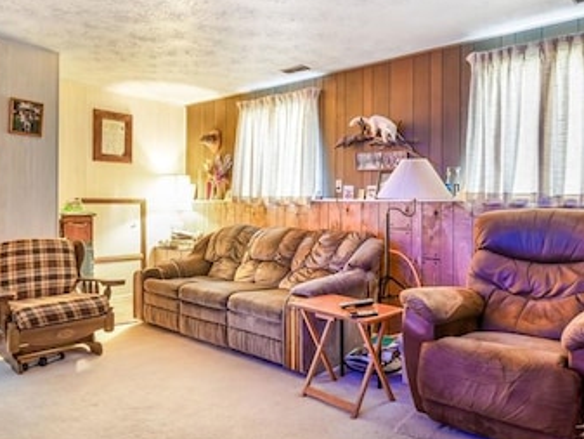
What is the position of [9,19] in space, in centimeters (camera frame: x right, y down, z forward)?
(-199, -141, 367)

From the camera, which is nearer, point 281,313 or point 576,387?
point 576,387

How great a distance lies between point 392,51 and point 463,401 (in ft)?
9.21

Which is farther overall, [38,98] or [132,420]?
[38,98]

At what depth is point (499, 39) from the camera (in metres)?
3.58

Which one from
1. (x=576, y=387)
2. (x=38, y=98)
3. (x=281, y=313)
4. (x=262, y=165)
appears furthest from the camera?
(x=262, y=165)

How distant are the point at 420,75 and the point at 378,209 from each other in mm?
1163

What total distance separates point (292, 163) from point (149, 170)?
2020mm

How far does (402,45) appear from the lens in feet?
12.8

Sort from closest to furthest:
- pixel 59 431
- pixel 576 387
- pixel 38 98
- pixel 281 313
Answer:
pixel 576 387, pixel 59 431, pixel 281 313, pixel 38 98

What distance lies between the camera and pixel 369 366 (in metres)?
2.85

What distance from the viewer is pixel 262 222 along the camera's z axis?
536 centimetres

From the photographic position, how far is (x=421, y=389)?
259 cm

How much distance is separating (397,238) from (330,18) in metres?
1.81

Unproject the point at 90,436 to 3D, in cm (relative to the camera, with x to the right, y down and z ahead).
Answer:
(-102, 111, 262)

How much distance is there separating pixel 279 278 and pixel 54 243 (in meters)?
1.89

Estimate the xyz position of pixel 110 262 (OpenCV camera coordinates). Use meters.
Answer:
(-2.02, 0.48, 5.70)

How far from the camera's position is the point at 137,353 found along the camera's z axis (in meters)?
4.05

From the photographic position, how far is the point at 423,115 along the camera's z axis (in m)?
4.03

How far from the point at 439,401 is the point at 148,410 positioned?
5.43ft

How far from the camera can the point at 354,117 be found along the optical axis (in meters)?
4.54

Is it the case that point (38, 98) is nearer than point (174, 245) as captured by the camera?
Yes

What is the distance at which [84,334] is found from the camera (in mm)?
3880
